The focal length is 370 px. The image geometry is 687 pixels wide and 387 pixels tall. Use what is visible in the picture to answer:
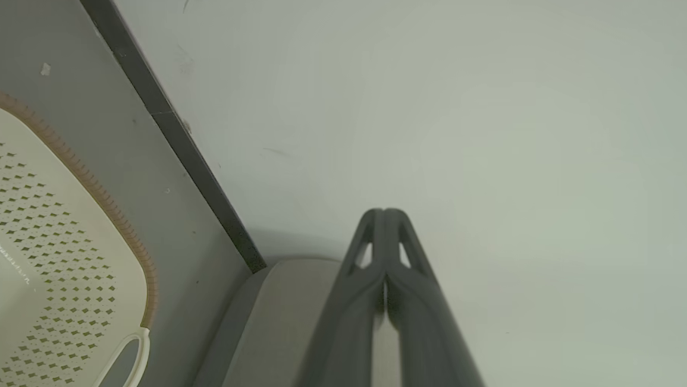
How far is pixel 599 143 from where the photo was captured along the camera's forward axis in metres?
0.422

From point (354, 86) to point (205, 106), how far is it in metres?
0.243

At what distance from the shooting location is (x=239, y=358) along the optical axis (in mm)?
583

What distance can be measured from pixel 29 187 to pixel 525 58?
508 millimetres

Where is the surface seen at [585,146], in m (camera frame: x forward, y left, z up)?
(0.430, -0.303, 0.057)

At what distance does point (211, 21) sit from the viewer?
48.9 cm

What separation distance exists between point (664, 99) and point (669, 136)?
0.052 m

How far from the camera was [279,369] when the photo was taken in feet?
1.833

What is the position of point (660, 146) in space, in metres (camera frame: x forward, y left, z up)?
(0.400, -0.385, 0.055)

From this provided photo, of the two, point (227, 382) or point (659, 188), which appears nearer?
point (659, 188)

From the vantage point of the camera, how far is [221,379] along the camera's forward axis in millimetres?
569

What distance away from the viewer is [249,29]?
48.0 centimetres

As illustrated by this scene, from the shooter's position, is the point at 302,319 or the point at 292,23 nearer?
the point at 292,23

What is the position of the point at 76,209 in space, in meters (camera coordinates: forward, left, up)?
(0.369, 0.245, -0.014)

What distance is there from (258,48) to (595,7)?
0.398 meters

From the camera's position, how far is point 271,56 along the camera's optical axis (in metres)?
0.489

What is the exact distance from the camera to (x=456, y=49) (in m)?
0.407

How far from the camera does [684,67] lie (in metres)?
0.340

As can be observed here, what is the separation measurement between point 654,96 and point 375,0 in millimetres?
334

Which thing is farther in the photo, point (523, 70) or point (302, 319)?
point (302, 319)

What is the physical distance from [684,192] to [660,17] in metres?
0.243
